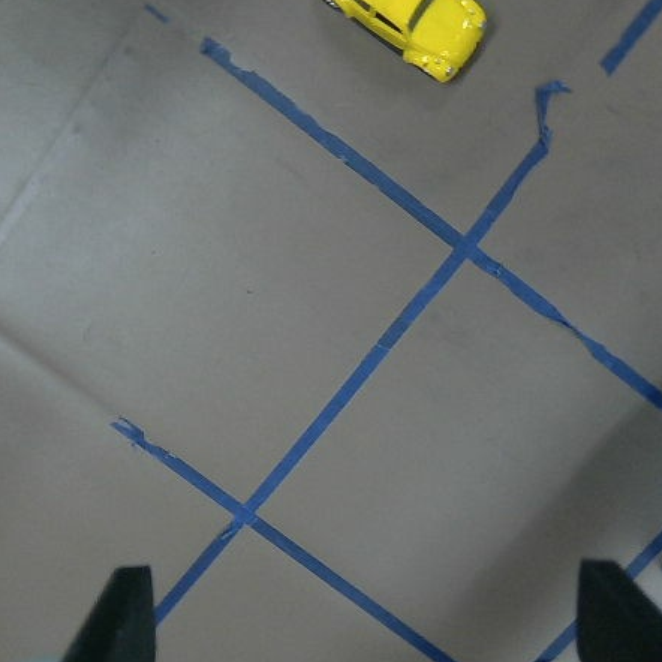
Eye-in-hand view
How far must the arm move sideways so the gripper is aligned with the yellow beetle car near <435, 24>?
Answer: 59 millimeters right
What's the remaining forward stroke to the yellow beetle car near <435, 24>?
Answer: 261 millimeters
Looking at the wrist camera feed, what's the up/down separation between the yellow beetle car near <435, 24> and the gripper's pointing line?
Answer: 211 millimeters up
